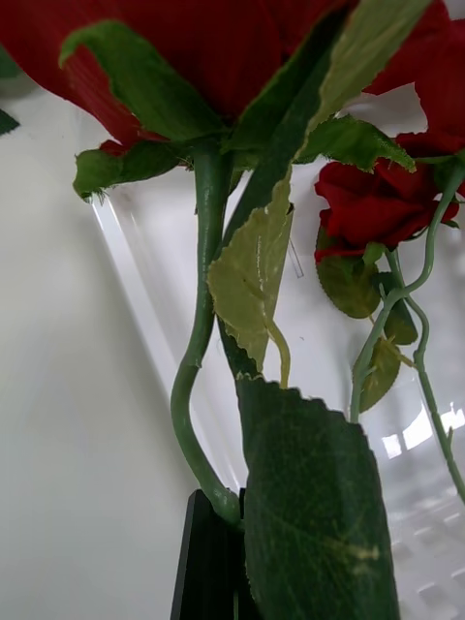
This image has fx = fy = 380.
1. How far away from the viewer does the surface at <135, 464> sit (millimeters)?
283 mm.
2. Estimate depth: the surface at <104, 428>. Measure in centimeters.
27.9 cm.
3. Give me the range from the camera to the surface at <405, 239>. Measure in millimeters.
222 mm.
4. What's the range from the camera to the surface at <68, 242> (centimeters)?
27.2 cm.
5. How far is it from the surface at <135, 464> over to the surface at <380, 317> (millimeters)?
204 mm.
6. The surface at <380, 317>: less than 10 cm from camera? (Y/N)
N.
